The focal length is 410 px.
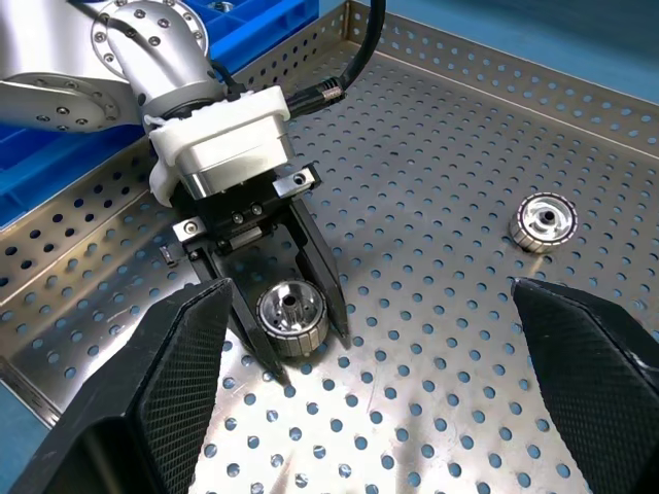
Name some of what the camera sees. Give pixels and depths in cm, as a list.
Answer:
- roller (292, 321): 20.8 cm

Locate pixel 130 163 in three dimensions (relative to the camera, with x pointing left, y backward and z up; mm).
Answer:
(131, -272, 58)

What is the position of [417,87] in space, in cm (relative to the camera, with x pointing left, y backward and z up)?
(-8.6, -37.3, 14.9)

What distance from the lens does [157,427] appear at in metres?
0.062

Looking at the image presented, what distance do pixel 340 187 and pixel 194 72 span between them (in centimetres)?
13.7

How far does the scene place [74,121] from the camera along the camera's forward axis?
0.205 meters

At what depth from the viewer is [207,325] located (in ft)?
0.282

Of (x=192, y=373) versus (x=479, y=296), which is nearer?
(x=192, y=373)

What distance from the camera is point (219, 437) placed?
0.203m

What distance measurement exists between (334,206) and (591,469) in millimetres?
232

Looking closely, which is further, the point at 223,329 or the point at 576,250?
the point at 576,250

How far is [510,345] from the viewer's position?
0.236 meters

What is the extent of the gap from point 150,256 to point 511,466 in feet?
0.783

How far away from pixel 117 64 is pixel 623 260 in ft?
1.057

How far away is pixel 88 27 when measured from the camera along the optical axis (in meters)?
0.184

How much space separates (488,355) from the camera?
0.760ft

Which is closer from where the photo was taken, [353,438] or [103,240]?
[353,438]

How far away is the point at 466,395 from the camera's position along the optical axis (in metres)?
0.219
